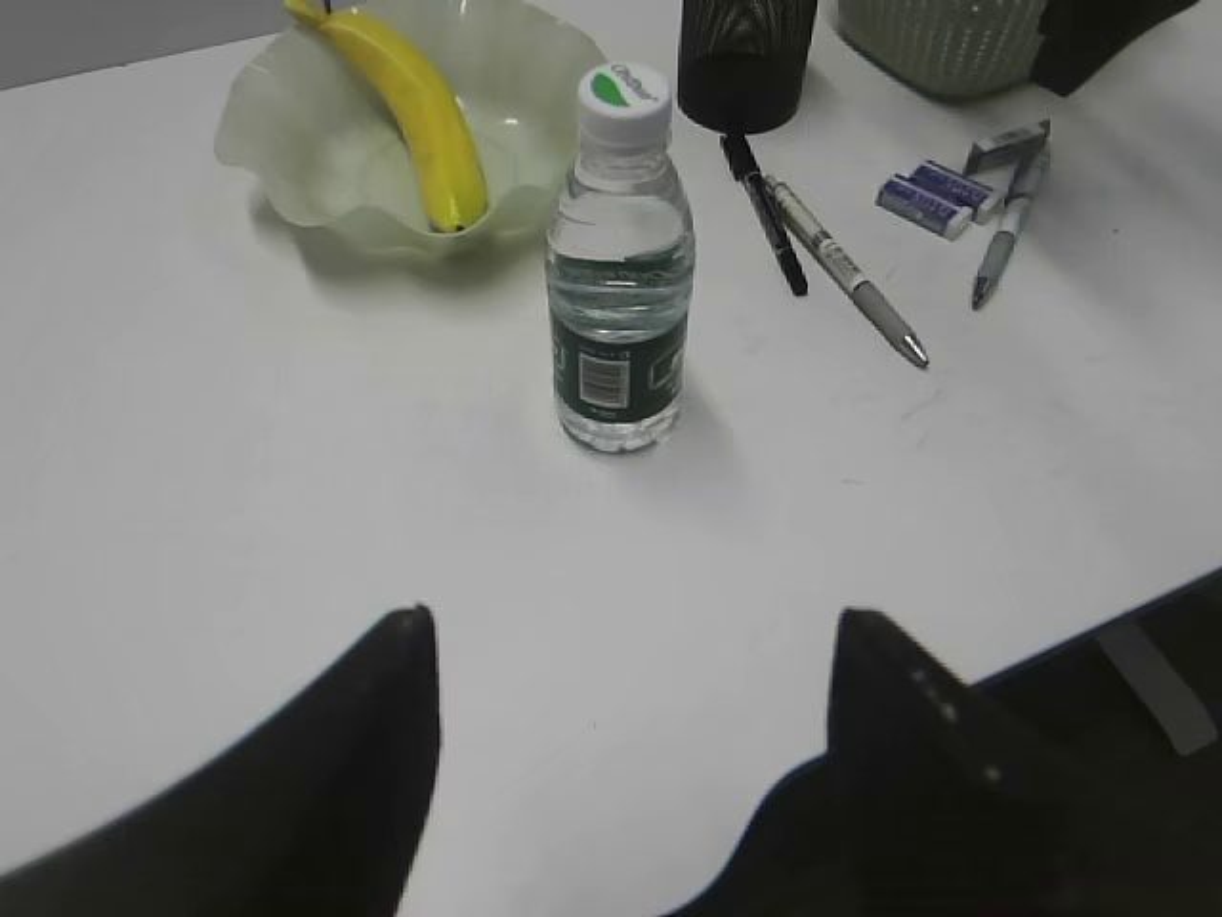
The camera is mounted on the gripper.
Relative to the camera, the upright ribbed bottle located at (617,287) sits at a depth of thirty-five centimetres.
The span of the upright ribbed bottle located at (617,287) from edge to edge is six centimetres.
